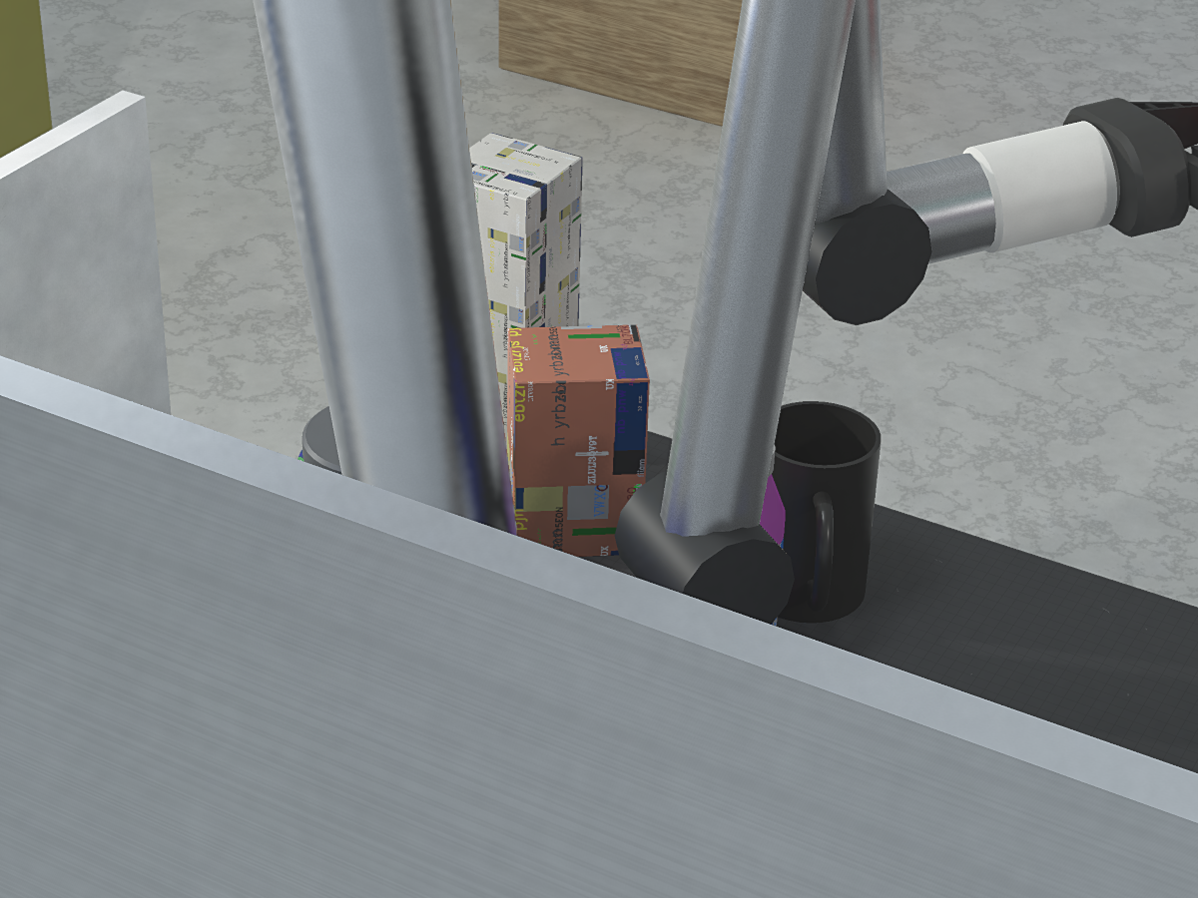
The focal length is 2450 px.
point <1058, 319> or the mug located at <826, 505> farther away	Point <1058, 319>.
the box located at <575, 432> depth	1.44 meters.
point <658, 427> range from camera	2.84 meters.
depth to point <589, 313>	3.06 meters.
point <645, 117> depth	3.54 meters.
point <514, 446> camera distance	1.44 meters.
